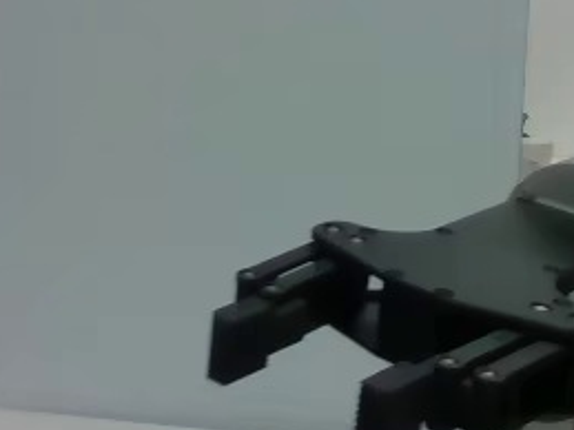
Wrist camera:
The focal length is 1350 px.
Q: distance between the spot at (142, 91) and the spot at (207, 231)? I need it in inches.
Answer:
Approximately 3.8 inches.
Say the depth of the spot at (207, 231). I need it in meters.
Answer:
Approximately 0.837 meters.
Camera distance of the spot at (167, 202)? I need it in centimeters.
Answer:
Approximately 83.8 centimeters.
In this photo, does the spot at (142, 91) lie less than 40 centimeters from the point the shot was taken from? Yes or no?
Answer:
No.
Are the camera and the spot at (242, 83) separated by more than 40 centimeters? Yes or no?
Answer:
Yes.
